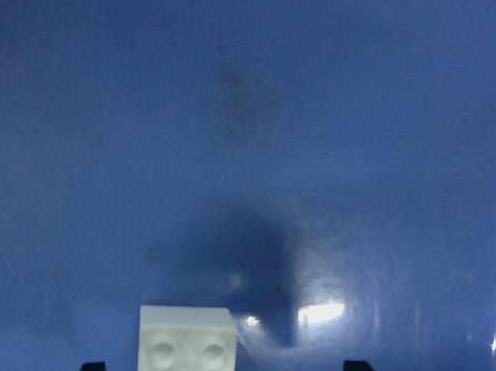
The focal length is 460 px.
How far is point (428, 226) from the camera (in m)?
0.18
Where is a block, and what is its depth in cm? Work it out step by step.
Location: (186, 343)
Opposite edges: (138, 360), (235, 364)
Size in pixels = sqrt((235 - 138)**2 + (364 - 360)**2) = 97 px
Physical size ~ 3.4 cm
Depth = focal length * physical size / size in pixels = 460 * 3.4 / 97 = 16.1 cm
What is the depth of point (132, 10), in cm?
16.3
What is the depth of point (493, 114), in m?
0.18
